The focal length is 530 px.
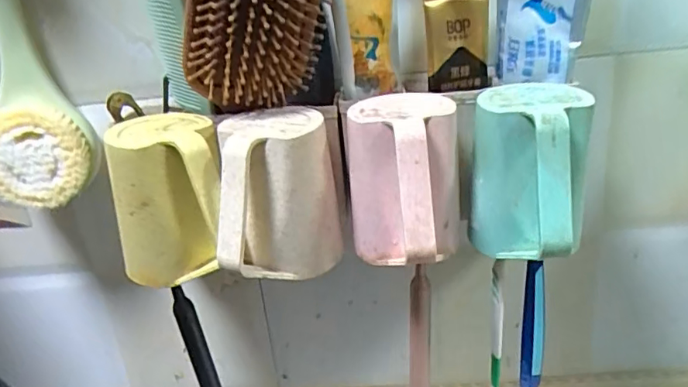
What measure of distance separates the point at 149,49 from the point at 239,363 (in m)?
0.300

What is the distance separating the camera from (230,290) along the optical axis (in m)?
0.483

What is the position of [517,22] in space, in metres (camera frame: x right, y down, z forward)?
(0.118, -0.116, 0.362)

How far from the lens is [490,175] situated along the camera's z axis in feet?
1.071

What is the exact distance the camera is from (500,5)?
0.359 m

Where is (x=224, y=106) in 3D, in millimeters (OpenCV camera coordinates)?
(-79, -58, 354)

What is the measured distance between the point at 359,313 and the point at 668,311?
283 mm

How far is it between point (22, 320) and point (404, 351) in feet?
1.185

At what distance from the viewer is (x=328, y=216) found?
0.343 metres

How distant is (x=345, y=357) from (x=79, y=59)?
34.6cm

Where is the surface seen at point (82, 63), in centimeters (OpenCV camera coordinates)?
(-20.2, -10.0, 41.1)

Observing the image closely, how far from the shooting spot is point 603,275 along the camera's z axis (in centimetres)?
47.0

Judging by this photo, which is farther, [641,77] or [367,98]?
[641,77]

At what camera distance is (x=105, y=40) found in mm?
404

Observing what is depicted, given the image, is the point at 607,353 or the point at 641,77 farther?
the point at 607,353

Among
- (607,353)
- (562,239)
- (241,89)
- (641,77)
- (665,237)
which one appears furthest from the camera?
(607,353)

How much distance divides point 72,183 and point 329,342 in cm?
26.3

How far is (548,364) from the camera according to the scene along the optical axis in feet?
1.660

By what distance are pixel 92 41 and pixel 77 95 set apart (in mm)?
44

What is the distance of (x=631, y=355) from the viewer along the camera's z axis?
504 mm

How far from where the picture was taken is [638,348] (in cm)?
50.2

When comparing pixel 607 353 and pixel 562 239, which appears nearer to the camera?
pixel 562 239

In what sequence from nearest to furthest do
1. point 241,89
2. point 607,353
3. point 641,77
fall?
point 241,89 < point 641,77 < point 607,353
